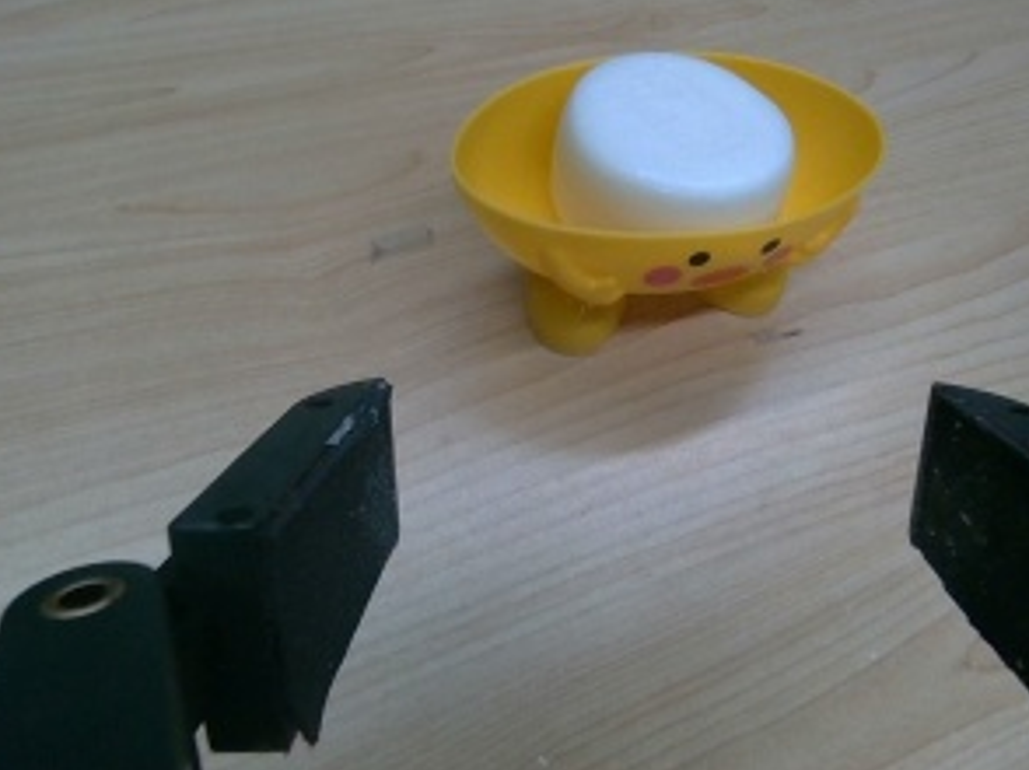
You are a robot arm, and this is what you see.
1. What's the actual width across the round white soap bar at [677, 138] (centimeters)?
Somewhere near 6.2 cm.
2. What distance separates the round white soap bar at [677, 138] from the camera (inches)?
7.8 in.
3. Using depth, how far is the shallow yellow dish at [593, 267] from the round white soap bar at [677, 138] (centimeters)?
It's about 4.1 cm.
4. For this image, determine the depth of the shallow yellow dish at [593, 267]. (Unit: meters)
Its depth is about 0.193 m.
